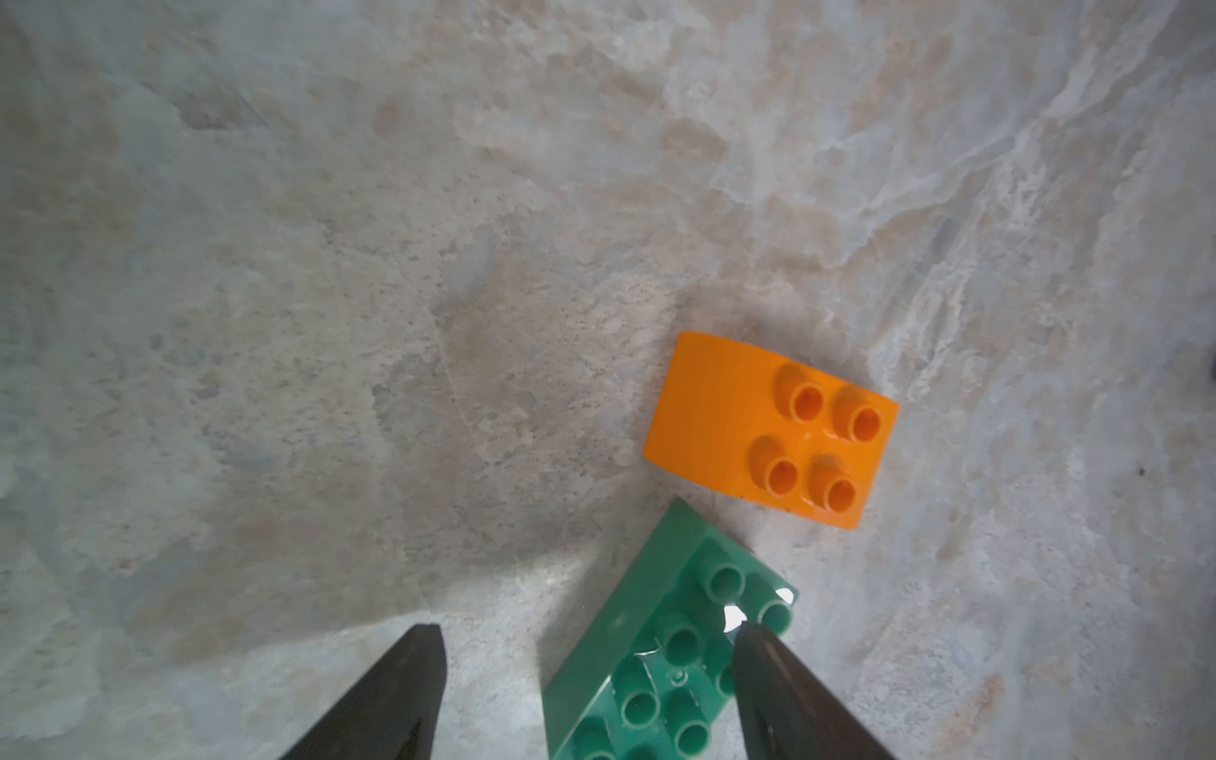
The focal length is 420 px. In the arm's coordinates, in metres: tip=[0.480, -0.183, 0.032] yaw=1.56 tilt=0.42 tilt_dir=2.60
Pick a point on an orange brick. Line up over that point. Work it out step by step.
Orange brick: at (762, 429)
Where the gripper would land: (581, 608)
Error right in the picture ≈ 0.037 m
Error up in the picture ≈ 0.044 m
Picture right, in the arm's axes = (cos(yaw), sin(yaw)) = (cos(1.56), sin(1.56)) = (0.011, 1.000)
Picture up, in the arm's axes = (-sin(yaw), cos(yaw)) = (-1.000, 0.011)
Move = error right · picture right + error up · picture up = 0.037 · (0.011, 1.000) + 0.044 · (-1.000, 0.011) = (-0.044, 0.037) m
Goal = tip + move = (0.480, -0.183) + (-0.044, 0.037) = (0.436, -0.146) m
Length of the move = √((-0.044)² + 0.037²) = 0.057 m
Lined up to begin with (within 0.02 m)? 0.057 ≥ 0.02, so no
